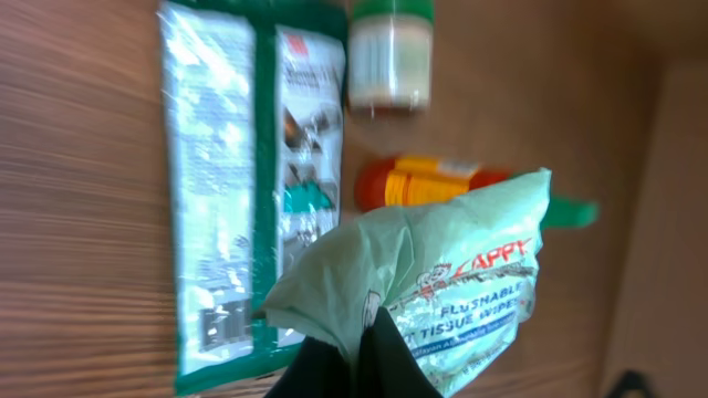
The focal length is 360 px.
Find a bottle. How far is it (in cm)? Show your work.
Pixel: (392, 22)
Endpoints: (350, 55), (431, 58)
Size in pixels = √((431 - 350)² + (58 - 55)²) = 81 px
Physical size ≈ 6.0 cm
Distance = focal length × physical size / size in pixels = 360 × 6.0 / 81 = 26.7 cm
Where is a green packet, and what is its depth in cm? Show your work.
Pixel: (254, 55)
Endpoints: (172, 198), (339, 190)
Size in pixels = √((339 - 172)² + (198 - 190)²) = 167 px
Physical size ≈ 12.2 cm
Distance = focal length × physical size / size in pixels = 360 × 12.2 / 167 = 26.3 cm
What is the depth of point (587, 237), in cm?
62.1
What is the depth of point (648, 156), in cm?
73.4
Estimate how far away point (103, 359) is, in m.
0.224
